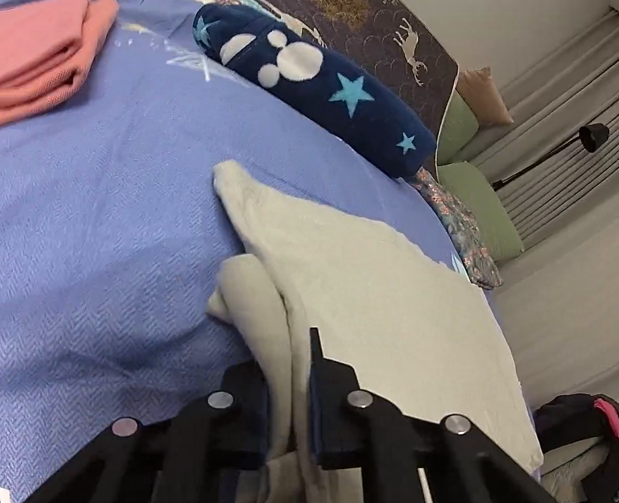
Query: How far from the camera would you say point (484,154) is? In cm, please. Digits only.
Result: 156.0
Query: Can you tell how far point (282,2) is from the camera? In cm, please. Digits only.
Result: 71.4
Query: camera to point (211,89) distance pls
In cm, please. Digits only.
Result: 23.6
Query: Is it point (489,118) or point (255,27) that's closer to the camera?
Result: point (255,27)
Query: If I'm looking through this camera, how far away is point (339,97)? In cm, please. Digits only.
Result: 37.0
